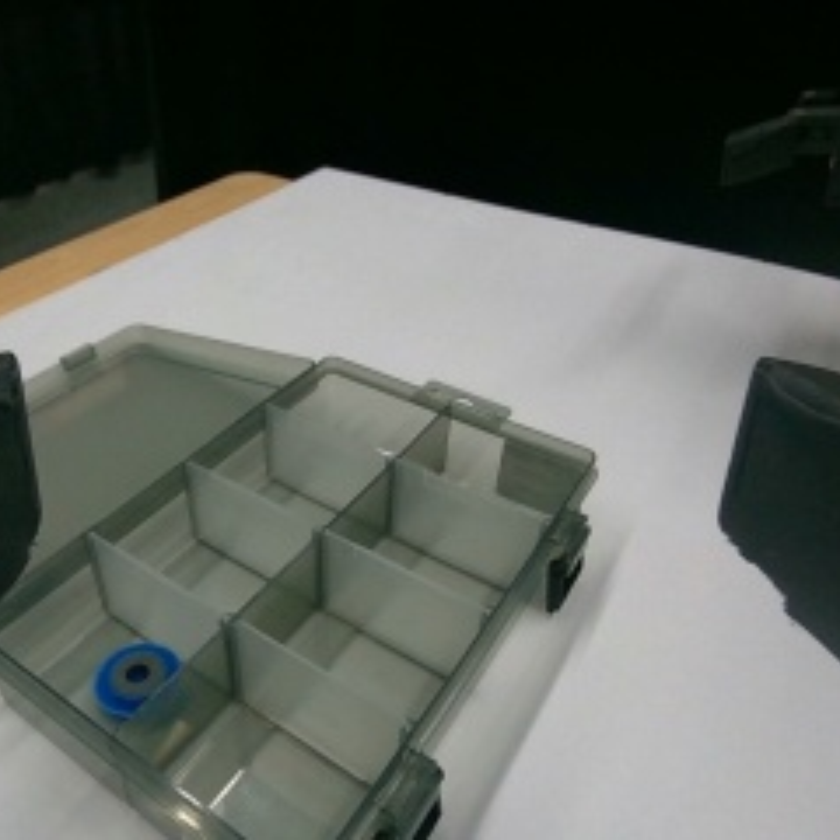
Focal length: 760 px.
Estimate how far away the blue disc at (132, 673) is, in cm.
24.2
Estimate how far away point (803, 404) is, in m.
0.08
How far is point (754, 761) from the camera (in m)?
0.24
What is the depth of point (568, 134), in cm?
92.1
